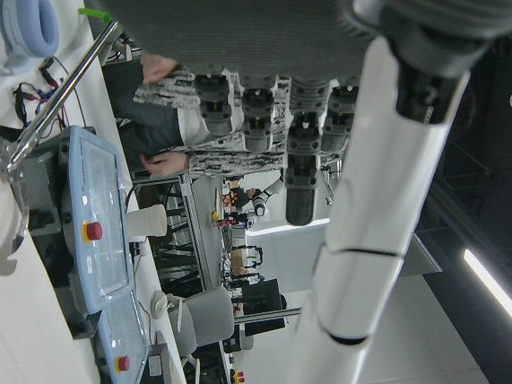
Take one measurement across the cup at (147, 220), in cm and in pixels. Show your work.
Actual span ≈ 6.8 cm
Edges: (147, 208), (147, 235)
Span in pixels = 235 - 208 = 27 px
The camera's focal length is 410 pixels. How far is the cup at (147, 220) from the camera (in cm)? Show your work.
Depth = focal length * actual span / span in pixels = 410 * 6.8 / 27 = 103.3 cm
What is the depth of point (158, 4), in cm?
8.0
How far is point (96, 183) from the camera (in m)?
0.73
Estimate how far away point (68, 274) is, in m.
0.63
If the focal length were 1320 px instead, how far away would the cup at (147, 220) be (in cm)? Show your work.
Depth = focal length * actual span / span in pixels = 1320 * 6.8 / 27 = 332.4 cm
